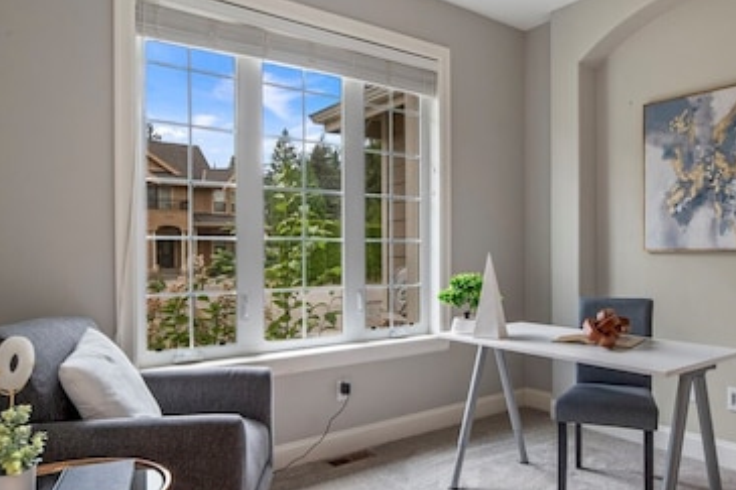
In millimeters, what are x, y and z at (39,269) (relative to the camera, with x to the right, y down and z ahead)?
(-1305, 103, 2552)

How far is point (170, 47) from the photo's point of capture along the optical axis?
299 centimetres

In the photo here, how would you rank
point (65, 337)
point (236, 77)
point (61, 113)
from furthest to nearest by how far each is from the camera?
1. point (236, 77)
2. point (61, 113)
3. point (65, 337)

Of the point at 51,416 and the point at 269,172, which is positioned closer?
the point at 51,416

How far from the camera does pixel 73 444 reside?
5.78ft

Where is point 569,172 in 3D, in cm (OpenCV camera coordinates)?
(134, -48, 366)

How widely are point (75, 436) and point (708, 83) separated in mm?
3323

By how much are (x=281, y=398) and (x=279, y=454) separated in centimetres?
29

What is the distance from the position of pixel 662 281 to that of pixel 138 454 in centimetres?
286

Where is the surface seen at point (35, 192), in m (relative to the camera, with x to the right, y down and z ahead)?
(-1.32, -0.21, 2.56)

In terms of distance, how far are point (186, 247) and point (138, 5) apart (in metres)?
1.11

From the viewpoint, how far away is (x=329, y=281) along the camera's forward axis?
3.40 m

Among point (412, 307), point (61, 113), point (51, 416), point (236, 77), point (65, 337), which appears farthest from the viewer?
point (412, 307)

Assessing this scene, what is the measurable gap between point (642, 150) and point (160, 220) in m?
2.72

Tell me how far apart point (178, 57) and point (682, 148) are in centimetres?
273

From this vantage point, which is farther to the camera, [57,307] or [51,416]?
[57,307]

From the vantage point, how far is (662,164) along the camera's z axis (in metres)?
3.20

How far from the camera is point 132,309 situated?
2750 mm

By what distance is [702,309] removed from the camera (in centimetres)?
304

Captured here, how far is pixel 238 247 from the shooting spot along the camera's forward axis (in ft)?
10.2

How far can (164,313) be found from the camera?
115 inches

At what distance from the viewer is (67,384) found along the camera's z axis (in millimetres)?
1883

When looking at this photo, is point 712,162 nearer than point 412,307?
Yes
